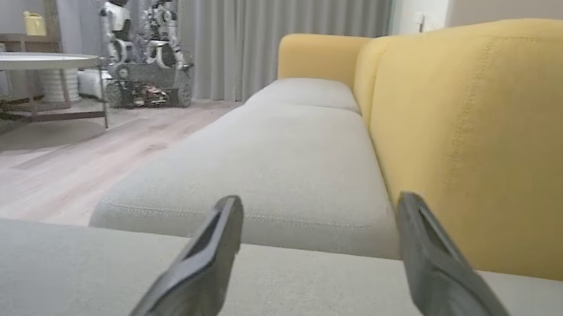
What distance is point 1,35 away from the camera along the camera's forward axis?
8.898ft

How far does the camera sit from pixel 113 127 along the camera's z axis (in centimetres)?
263.5

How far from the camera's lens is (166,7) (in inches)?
136.89

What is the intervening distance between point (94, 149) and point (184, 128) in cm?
67.6

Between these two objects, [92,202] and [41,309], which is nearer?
[41,309]

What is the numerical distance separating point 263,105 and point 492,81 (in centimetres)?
108.3

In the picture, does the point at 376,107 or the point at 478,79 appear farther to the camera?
the point at 376,107

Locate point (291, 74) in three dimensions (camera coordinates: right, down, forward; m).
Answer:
(0.081, -0.639, 2.971)

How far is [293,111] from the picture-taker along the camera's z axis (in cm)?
141.6

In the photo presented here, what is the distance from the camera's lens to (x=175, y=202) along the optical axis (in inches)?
26.90

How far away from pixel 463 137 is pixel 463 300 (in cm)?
50.7

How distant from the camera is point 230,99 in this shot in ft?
12.853

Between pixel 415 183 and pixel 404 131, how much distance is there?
0.183 meters

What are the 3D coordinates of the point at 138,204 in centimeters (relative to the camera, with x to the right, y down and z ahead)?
(-24.8, 8.2, 68.5)

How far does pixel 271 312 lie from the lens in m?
0.346

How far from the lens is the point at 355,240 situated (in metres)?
0.630

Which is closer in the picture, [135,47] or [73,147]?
[73,147]
